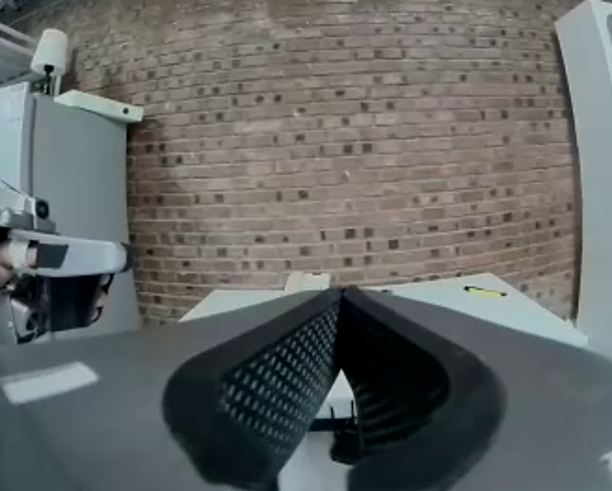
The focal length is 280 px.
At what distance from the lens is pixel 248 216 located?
3.939 ft

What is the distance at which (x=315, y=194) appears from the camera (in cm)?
114.2

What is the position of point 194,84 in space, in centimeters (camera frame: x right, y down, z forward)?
(-52.5, -67.8, 108.9)

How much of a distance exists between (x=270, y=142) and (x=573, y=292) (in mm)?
1681

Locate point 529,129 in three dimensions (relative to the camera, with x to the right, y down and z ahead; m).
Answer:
(1.011, -0.466, 0.952)

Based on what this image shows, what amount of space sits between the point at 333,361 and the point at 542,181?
4.651ft

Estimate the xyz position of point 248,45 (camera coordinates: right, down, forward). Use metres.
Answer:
(-0.284, -0.843, 1.016)

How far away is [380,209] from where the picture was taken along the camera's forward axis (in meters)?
1.126

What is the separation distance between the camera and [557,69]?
846mm

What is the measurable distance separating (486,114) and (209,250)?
1.363 metres

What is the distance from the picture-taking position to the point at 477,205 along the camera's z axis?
107.3cm

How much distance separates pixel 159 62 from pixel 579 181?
2144 millimetres

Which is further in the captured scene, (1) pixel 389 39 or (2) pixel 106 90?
(2) pixel 106 90

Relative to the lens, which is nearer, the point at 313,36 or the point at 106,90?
the point at 313,36

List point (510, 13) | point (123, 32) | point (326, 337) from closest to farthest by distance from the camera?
point (326, 337)
point (510, 13)
point (123, 32)

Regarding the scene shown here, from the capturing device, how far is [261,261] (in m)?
1.243

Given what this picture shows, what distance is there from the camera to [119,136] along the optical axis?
112.6 centimetres

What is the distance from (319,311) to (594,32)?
4.859 ft

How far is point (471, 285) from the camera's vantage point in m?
1.044

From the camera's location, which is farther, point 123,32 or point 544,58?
point 123,32

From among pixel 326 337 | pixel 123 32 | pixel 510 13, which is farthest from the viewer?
pixel 123 32

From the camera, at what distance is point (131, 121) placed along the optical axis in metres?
1.097

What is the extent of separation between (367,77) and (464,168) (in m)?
0.575
